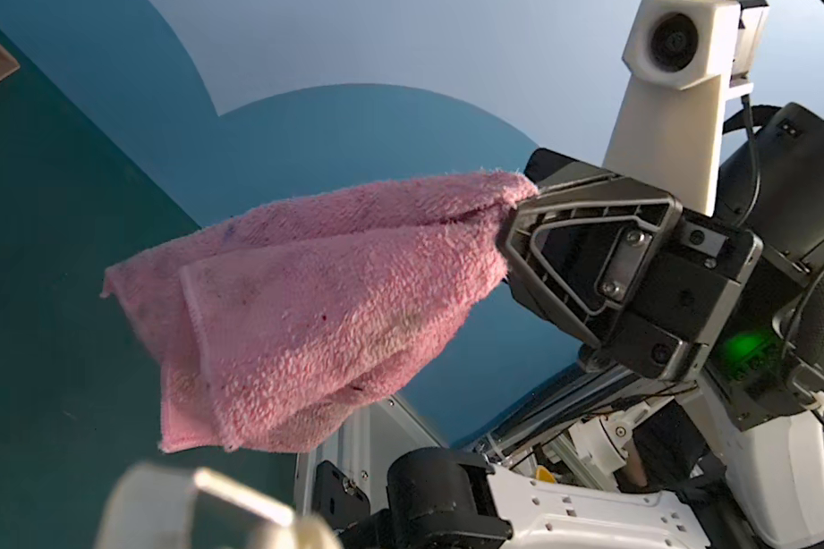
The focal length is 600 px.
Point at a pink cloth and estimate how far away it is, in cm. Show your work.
Pixel: (291, 311)
Opposite edges: (162, 374), (496, 249)
Apparent span = √((496 - 162)² + (374 - 249)²) = 357 px
Actual span ≈ 13.2 cm
Depth = focal length · actual span / apparent span = 600 · 13.2 / 357 = 22.2 cm
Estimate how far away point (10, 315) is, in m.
0.38
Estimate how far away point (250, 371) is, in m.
0.21
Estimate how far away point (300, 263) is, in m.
0.22
